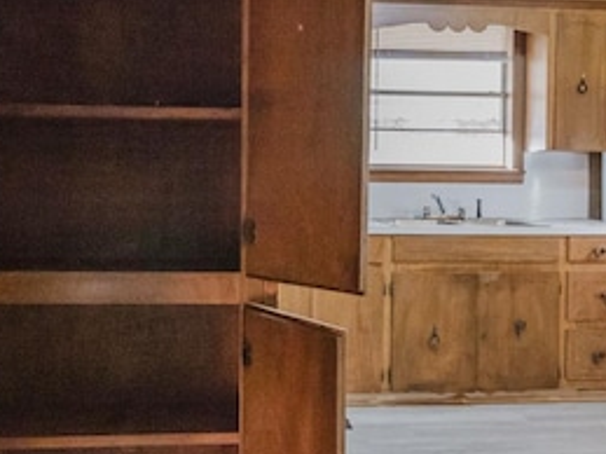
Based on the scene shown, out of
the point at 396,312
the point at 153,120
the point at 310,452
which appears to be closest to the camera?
the point at 310,452

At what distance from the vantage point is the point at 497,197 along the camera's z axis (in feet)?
17.8

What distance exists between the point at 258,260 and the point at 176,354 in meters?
0.46

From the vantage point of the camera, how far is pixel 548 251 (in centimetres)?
492

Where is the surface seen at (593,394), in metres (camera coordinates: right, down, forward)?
(1.57, 0.90, 5.03)

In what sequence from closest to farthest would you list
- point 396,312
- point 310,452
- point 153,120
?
point 310,452, point 153,120, point 396,312

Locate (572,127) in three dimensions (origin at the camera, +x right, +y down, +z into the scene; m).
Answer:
(1.53, -0.56, 5.25)

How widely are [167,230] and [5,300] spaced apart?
1.37ft

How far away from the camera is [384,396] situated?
492 cm

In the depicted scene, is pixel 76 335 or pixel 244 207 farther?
pixel 76 335

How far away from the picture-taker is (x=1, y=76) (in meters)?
2.03

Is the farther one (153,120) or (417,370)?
(417,370)

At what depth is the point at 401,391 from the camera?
493 centimetres

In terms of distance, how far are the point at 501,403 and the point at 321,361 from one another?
3.67 metres

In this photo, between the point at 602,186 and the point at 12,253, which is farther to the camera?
the point at 602,186

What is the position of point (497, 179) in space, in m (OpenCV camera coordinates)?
(1.13, -0.28, 5.43)

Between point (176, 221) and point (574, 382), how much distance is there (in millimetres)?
3514

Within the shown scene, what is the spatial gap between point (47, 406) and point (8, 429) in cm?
20

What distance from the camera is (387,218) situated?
5.33 meters

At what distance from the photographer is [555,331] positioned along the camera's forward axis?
4.95 meters

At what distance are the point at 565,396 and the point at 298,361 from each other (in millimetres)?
3781

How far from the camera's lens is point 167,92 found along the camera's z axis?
2068 mm

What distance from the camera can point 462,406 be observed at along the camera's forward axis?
194 inches
